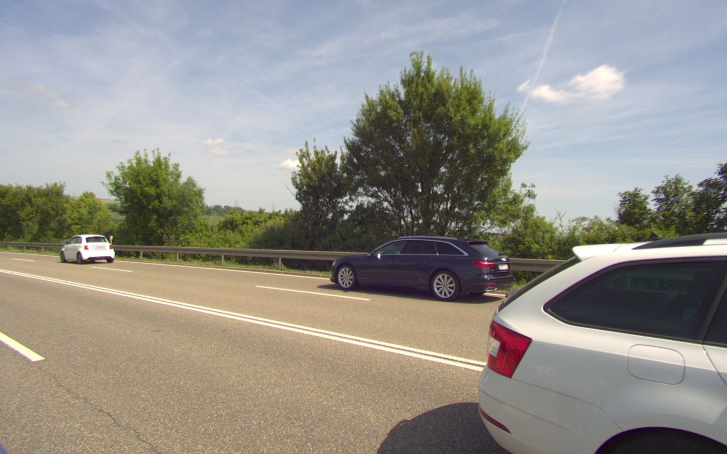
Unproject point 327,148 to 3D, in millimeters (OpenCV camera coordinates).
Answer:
(-1617, -3415, 19538)

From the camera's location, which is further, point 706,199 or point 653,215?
point 653,215

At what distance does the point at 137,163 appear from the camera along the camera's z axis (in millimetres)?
30286

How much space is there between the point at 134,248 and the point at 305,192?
12107 millimetres

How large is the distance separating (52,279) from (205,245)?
35.2 feet

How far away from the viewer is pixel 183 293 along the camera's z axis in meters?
11.1

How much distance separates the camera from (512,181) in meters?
16.9

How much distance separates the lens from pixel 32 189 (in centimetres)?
4722

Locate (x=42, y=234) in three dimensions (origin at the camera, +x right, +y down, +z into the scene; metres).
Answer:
(-31.17, 0.67, 40.74)

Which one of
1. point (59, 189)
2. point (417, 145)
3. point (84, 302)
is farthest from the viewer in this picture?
point (59, 189)

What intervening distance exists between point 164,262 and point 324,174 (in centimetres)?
1089

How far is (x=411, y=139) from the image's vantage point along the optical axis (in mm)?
16672

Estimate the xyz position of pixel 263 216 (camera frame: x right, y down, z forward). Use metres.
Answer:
(-5.85, -0.58, 25.49)

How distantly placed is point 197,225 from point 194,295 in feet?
58.4

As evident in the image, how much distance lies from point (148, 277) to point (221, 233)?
993 centimetres

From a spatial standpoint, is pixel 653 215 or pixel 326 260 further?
pixel 326 260

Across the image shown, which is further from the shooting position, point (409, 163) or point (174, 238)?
point (174, 238)

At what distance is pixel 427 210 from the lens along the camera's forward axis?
1754 centimetres

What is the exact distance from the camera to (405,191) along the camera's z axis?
17291 millimetres

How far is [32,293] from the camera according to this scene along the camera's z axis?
35.8 feet

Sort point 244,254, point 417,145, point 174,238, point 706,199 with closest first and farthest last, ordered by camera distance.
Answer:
point 706,199
point 417,145
point 244,254
point 174,238

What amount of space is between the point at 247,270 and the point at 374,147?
23.8 ft

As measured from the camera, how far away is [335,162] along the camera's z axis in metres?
19.6
